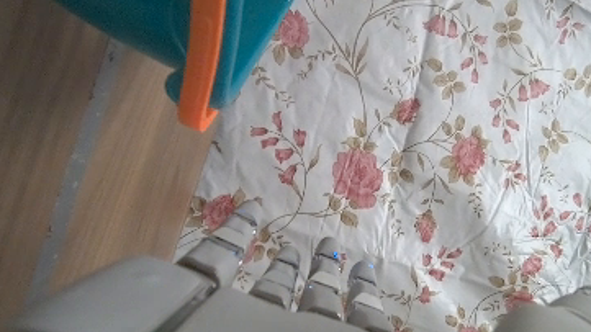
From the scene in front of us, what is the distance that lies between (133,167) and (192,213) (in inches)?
8.51

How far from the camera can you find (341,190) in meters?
0.54

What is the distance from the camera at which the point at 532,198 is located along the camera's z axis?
53.9 centimetres

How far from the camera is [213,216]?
540mm

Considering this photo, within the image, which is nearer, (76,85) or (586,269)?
(76,85)

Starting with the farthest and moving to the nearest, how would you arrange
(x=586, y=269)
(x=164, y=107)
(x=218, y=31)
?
(x=586, y=269) > (x=164, y=107) > (x=218, y=31)

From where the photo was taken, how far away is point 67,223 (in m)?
0.27

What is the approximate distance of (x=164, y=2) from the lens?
147 millimetres

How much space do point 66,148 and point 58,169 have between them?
0.01m

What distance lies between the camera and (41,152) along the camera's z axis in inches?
8.96

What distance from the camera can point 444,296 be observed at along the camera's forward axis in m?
0.53

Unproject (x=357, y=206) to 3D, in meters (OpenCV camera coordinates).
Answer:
(0.097, 0.058, 0.543)

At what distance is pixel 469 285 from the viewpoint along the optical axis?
533 mm

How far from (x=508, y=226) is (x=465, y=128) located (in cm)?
16.2

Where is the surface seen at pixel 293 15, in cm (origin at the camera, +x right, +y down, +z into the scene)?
(0.4, -19.2, 56.1)

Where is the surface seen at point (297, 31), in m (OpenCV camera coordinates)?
(0.009, -0.172, 0.561)

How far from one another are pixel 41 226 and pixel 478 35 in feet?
1.92

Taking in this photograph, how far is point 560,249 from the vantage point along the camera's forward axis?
0.53m

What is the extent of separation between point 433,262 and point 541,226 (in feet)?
0.63

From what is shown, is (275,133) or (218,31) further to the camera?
(275,133)

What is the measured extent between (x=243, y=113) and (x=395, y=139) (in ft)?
0.74

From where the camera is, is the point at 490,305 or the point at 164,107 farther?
the point at 490,305

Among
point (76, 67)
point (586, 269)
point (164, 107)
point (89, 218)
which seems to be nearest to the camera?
point (76, 67)
